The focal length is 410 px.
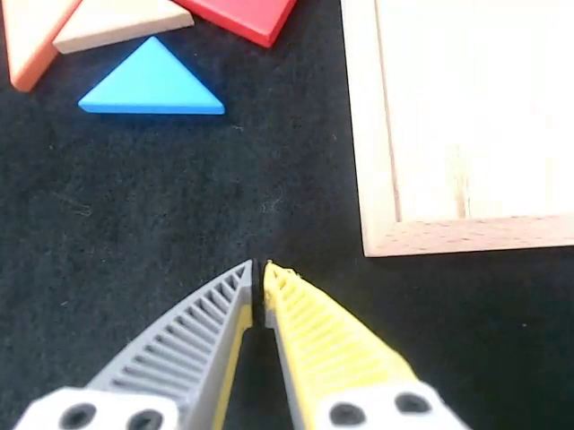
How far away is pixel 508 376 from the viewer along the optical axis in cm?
13.1

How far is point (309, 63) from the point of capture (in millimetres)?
143

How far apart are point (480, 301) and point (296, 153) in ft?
0.25

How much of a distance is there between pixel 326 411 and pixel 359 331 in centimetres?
2.7

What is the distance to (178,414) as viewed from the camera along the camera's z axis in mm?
71

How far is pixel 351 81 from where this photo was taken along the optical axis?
140 mm

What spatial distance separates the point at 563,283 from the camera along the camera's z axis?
133 mm

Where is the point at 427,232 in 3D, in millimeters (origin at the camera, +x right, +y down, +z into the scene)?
(49, 7, 133)

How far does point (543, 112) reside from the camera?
0.14 metres

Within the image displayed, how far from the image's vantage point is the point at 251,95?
143 millimetres

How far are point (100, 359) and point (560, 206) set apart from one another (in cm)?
16.1

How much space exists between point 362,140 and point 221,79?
0.176 ft

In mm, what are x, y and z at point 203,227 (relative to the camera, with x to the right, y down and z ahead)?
(-25, 6, 139)

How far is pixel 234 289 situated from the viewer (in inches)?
4.67

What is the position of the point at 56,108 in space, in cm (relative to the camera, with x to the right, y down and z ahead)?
(-7.8, -3.6, 14.5)

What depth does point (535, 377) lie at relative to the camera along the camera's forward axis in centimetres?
13.1

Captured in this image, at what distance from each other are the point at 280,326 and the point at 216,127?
0.07m

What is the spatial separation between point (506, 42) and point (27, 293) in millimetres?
185
